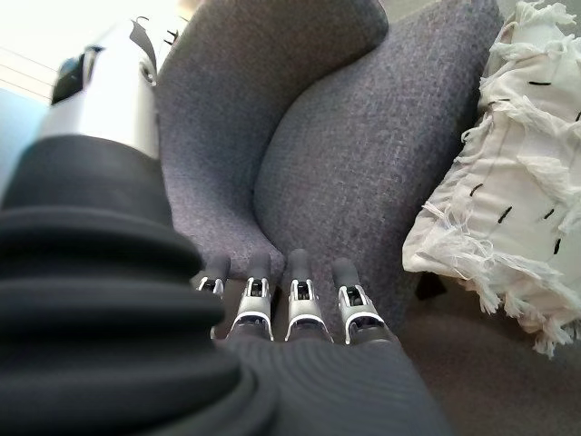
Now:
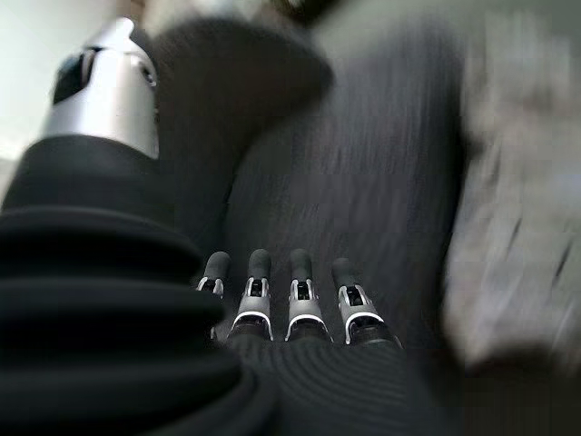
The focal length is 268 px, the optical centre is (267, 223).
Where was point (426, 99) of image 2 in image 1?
[456, 49]
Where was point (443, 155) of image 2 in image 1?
[458, 101]
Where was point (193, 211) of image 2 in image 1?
[240, 138]
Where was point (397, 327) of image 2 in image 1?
[380, 229]
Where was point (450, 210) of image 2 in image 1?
[451, 149]
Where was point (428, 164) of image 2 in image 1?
[442, 107]
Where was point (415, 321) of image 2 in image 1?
[396, 227]
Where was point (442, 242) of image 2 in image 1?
[436, 174]
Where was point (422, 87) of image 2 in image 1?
[456, 38]
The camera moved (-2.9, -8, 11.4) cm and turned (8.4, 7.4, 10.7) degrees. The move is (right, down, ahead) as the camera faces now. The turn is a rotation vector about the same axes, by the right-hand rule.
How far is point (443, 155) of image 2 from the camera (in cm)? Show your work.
Match in image 1: (458, 101)
Lens distortion: small
Without the rotation = (458, 101) rotated by (-8.4, -7.4, -10.7) degrees = (382, 127)
Parallax in x = 382 − 443 = -61 px
Pixels from centre = 382 − 267 = 115 px
Depth = (focal length × move right − pixels from centre × move ahead) / parallax = (268 × (-2.9) − 115 × 11.4) / (-61) = (-777.2 − 1311) / (-61) = -2088.2 / (-61) = 34.2 cm
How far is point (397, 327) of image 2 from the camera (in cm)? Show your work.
Match in image 1: (380, 229)
Lens distortion: small
Without the rotation = (380, 229) rotated by (-8.4, -7.4, -10.7) degrees = (345, 250)
Parallax in y = 250 − 327 = -77 px
Pixels from centre = 250 − 223 = 27 px
Depth = (focal length × move down − pixels from centre × move ahead) / parallax = (268 × (-8) − 27 × 11.4) / (-77) = (-2144 − 307.8) / (-77) = -2451.8 / (-77) = 31.8 cm
